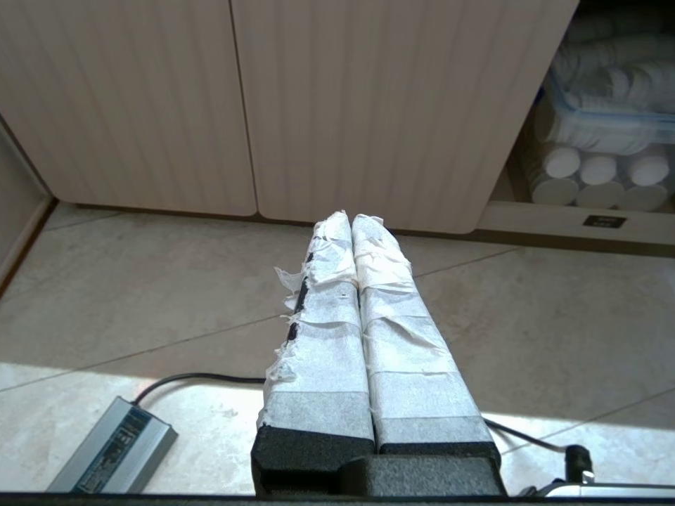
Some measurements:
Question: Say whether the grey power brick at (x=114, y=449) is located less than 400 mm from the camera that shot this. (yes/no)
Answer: No

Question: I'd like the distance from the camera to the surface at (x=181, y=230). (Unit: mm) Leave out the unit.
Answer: 966

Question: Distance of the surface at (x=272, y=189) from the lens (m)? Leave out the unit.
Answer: 0.861

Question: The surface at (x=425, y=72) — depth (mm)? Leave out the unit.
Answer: 648

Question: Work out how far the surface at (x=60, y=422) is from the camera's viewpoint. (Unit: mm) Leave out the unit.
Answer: 709

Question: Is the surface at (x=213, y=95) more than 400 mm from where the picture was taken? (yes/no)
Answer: Yes

